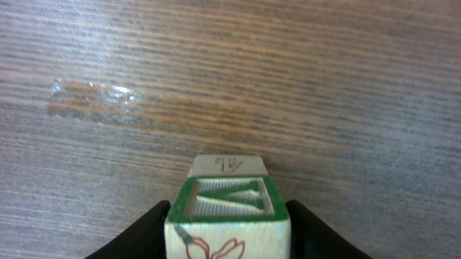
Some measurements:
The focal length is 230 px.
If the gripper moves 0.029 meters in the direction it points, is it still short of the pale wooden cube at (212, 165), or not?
no
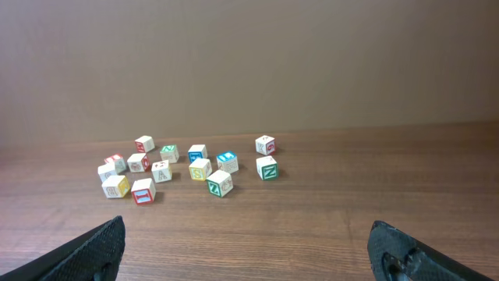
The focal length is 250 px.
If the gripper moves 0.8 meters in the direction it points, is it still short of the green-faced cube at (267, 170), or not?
no
